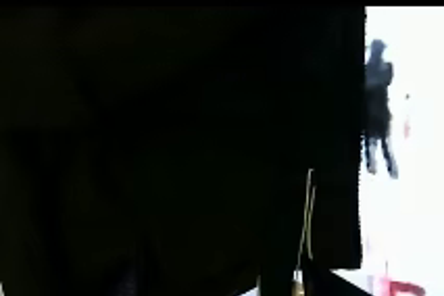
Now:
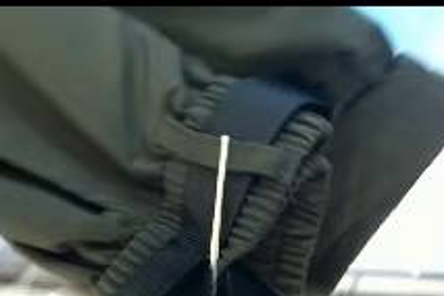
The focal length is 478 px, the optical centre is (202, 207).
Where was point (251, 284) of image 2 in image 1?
on the gripper
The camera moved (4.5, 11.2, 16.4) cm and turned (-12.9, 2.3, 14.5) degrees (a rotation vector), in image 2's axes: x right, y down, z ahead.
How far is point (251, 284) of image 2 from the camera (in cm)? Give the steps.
Same point in image 1: it moves with the camera, so can't triangulate
Estimated depth ≈ 13.6 cm
